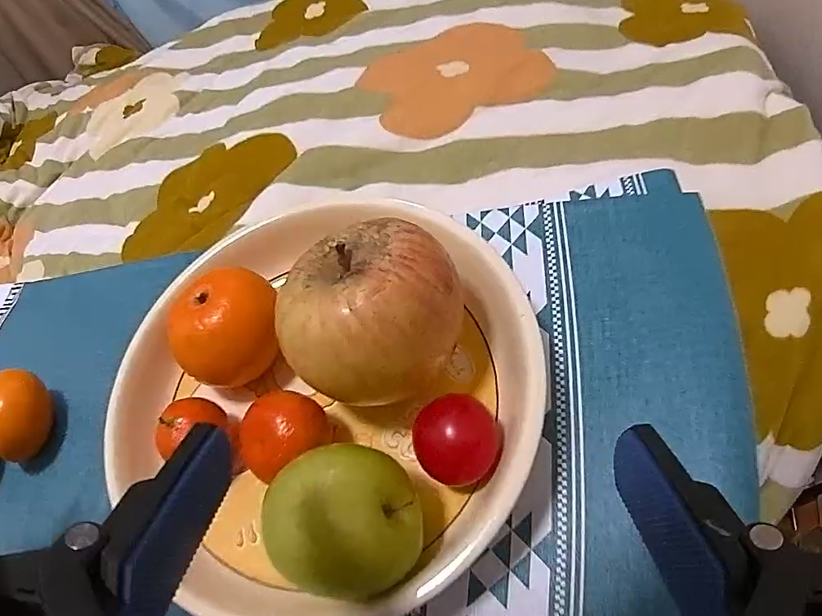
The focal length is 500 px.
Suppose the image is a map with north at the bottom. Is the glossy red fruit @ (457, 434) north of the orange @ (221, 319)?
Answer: yes
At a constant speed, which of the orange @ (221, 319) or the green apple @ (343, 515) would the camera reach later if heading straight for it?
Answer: the orange
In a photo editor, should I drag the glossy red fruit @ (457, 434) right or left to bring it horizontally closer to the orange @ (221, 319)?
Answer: left
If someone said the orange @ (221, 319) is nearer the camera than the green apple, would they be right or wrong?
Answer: wrong
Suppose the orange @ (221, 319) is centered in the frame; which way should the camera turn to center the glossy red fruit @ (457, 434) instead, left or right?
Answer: right
